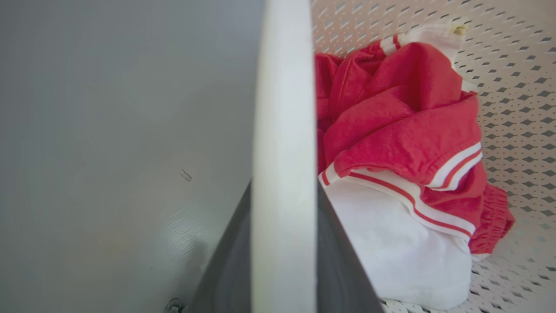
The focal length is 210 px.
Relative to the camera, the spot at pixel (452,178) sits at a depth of 12.7 cm.
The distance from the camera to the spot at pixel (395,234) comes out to 14.4 cm.
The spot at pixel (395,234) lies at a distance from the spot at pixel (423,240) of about 2.3 cm.
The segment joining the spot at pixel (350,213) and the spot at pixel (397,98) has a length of 8.6 cm.
